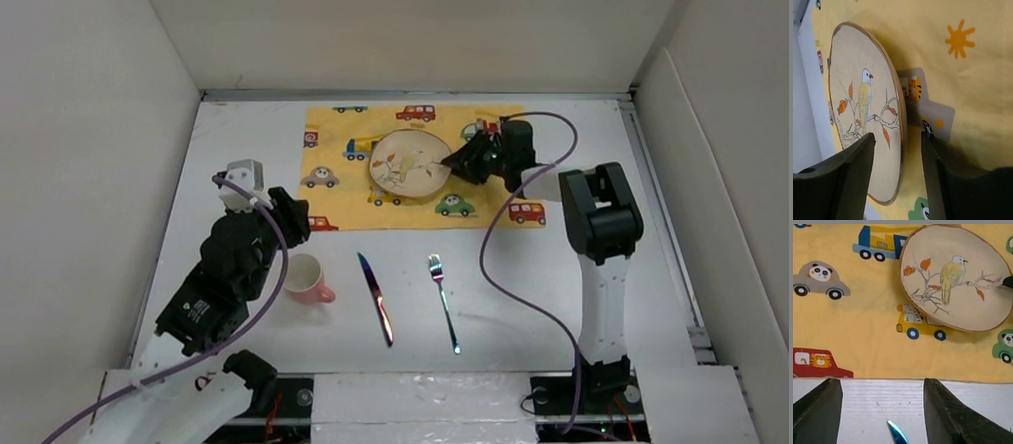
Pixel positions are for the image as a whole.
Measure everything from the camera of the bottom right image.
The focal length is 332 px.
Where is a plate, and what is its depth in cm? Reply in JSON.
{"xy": [955, 276], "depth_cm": 53.2}
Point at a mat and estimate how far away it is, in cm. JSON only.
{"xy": [850, 318], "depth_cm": 45.4}
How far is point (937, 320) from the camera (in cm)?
46.9
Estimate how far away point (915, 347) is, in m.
0.47
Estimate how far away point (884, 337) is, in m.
0.46
